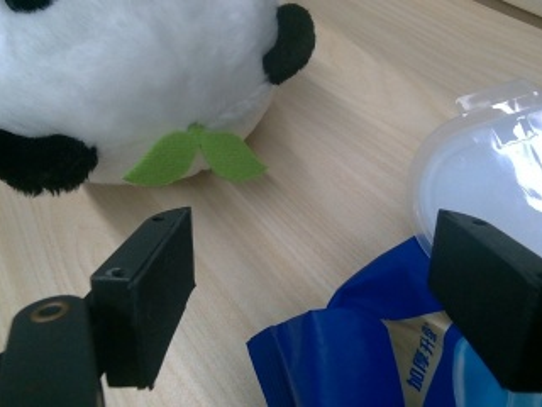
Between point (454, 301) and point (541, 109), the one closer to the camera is point (454, 301).
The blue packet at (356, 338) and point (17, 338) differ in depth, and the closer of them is point (17, 338).
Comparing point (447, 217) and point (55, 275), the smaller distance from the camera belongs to point (447, 217).
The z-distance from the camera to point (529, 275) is 65 mm.
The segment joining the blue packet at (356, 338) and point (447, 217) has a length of 38 mm.
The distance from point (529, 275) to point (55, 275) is 180 mm.
